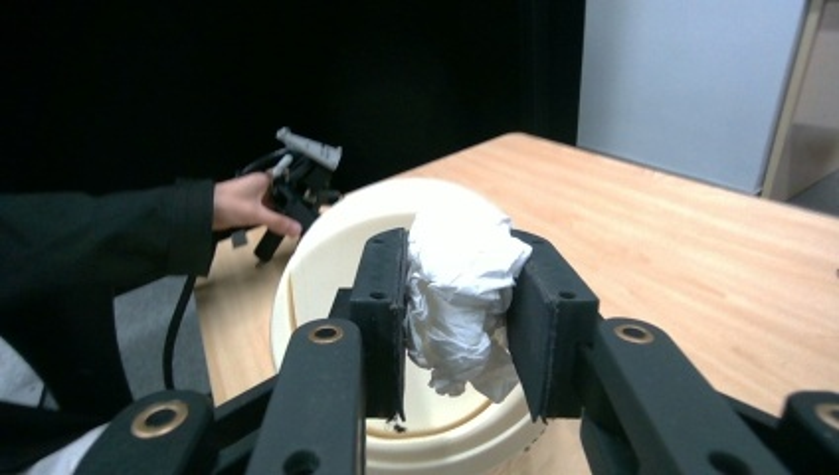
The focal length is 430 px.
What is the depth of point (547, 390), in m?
0.08
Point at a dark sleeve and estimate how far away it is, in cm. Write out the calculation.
Pixel: (111, 242)
Opposite edges: (103, 196), (110, 287)
Size in pixels = √((110 − 103)² + (287 − 196)²) = 91 px
Physical size ≈ 8.9 cm
Depth = focal length × physical size / size in pixels = 430 × 8.9 / 91 = 42.1 cm
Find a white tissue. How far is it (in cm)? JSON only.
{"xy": [452, 323], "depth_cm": 8.9}
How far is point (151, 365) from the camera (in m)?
1.51
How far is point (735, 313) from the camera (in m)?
0.35
